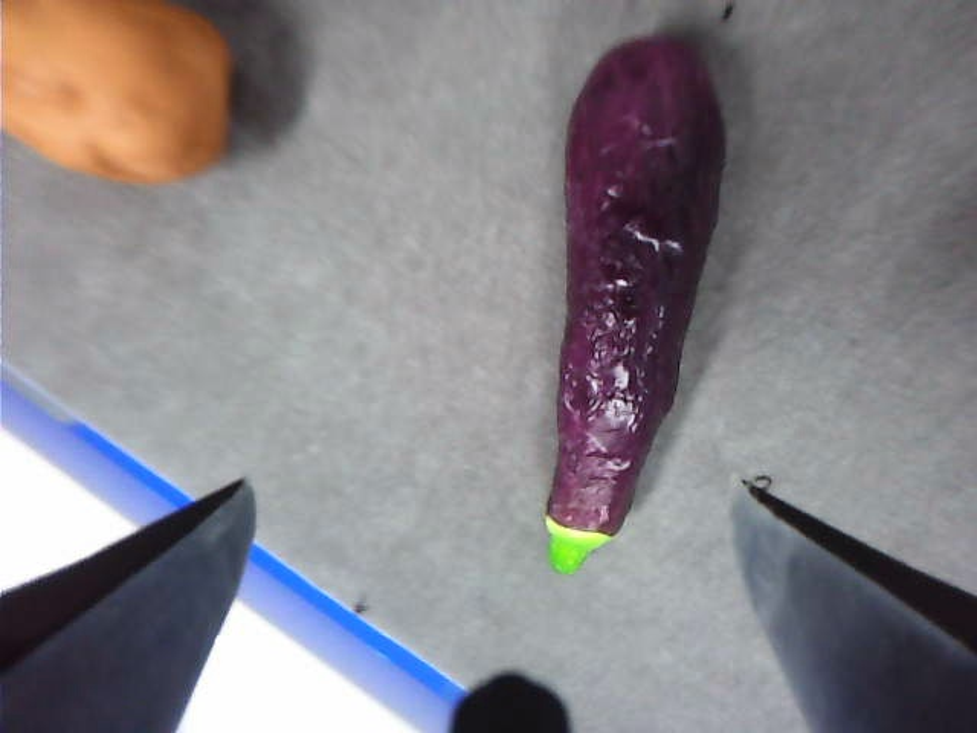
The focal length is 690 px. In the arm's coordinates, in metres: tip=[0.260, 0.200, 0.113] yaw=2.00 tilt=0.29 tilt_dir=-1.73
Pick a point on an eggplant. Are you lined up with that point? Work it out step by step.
Eggplant: at (646, 138)
Going straight down, the gripper lands at: (559, 400)
Gap right in the picture ≈ 0.021 m
Gap up in the picture ≈ 0.074 m
Picture right, in the arm's axes = (cos(yaw), sin(yaw)) = (cos(2.00), sin(2.00)) = (-0.416, 0.909)
Picture up, in the arm's axes = (-sin(yaw), cos(yaw)) = (-0.909, -0.416)
Move = gap right * picture right + gap up * picture up = 0.021 * (-0.416, 0.909) + 0.074 * (-0.909, -0.416) = (-0.076, -0.012) m
Goal = tip + move = (0.260, 0.200) + (-0.076, -0.012) = (0.184, 0.188) m
Length of the move = sqrt((-0.076)^2 + (-0.012)^2) = 0.077 m
Lined up (within 0.02 m)? 0.077 >= 0.02, so no
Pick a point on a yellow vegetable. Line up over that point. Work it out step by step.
Yellow vegetable: at (116, 84)
Going straight down, the gripper lands at: (559, 400)
Gap right in the picture ≈ -0.127 m
Gap up in the picture ≈ 0.089 m
Picture right, in the arm's axes = (cos(yaw), sin(yaw)) = (cos(2.00), sin(2.00)) = (-0.416, 0.909)
Picture up, in the arm's axes = (-sin(yaw), cos(yaw)) = (-0.909, -0.416)
Move = gap right * picture right + gap up * picture up = -0.127 * (-0.416, 0.909) + 0.089 * (-0.909, -0.416) = (-0.028, -0.152) m
Goal = tip + move = (0.260, 0.200) + (-0.028, -0.152) = (0.232, 0.048) m
Length of the move = sqrt((-0.028)^2 + (-0.152)^2) = 0.155 m
Lined up already (within 0.02 m)? 0.155 >= 0.02, so no
